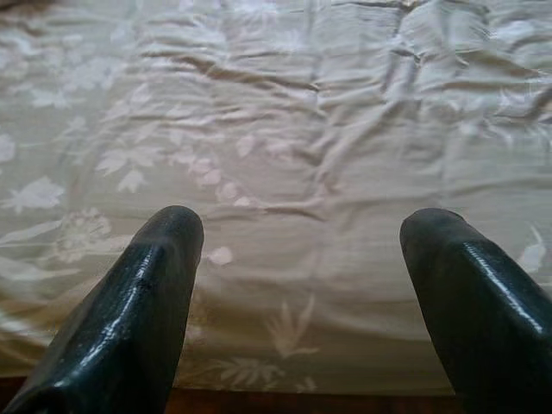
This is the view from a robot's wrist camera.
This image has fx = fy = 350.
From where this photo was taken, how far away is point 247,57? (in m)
Approximately 0.493 m.
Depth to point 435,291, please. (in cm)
About 8.3 cm from the camera.
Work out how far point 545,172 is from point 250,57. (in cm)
About 40.0 cm, straight-line.
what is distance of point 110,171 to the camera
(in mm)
Its depth is about 388 mm.
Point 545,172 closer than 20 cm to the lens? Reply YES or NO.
NO.
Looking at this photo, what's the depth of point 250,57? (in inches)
It's 19.4 in away.
